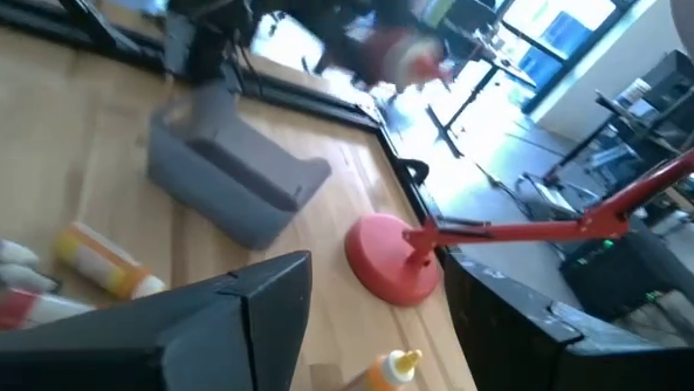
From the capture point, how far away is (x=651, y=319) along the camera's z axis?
108.30 inches

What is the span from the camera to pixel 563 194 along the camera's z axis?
348.5cm

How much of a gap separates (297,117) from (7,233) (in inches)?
18.59

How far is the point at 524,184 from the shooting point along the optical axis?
133.29 inches

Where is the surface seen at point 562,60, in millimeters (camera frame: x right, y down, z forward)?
(2501, -1571, 4411)

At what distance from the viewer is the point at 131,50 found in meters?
0.567

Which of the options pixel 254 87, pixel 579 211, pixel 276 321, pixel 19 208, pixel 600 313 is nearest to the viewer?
pixel 276 321

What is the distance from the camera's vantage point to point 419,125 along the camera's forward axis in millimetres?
3329

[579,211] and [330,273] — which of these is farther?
[579,211]

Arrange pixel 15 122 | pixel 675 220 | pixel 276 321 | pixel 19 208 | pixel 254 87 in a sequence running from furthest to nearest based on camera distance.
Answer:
pixel 675 220 → pixel 254 87 → pixel 15 122 → pixel 19 208 → pixel 276 321

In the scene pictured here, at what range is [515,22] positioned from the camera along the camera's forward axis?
13.203ft

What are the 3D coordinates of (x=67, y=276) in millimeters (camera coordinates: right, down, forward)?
(-246, 72, 330)

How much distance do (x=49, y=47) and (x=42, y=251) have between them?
33.6cm

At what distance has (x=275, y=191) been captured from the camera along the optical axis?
1.447 feet

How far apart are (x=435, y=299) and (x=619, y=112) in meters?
3.068

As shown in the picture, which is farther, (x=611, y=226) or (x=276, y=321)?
(x=611, y=226)

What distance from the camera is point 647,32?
4.051 meters

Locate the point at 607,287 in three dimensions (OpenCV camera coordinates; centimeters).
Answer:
(175.3, 61.8, 252.1)

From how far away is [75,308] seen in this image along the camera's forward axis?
11.28 inches

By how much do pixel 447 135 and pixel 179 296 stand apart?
3531 millimetres

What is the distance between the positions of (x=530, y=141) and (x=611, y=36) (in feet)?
4.521

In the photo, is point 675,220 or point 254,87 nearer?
point 254,87

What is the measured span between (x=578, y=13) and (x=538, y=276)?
319.9cm
